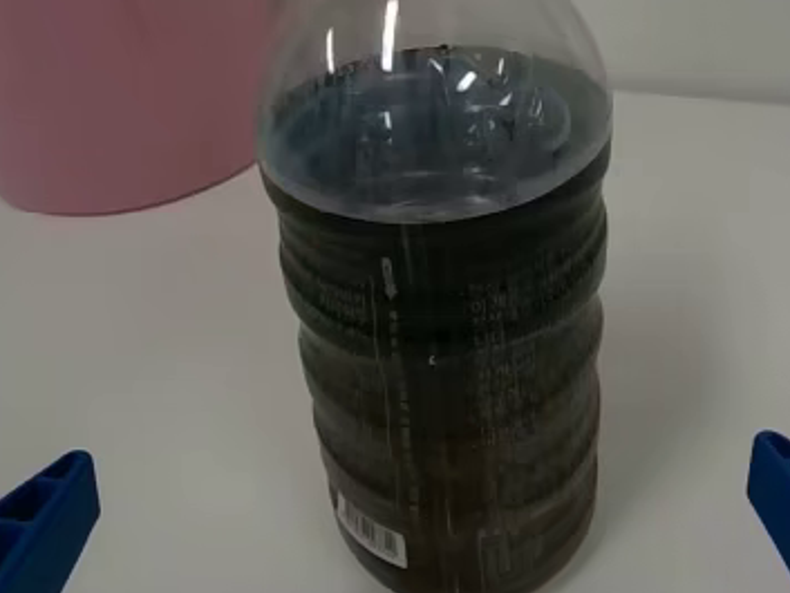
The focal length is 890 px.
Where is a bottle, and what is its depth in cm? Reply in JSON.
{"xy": [437, 155], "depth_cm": 14.7}
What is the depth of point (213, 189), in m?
0.38
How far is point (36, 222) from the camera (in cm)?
37.3
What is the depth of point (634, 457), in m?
0.25
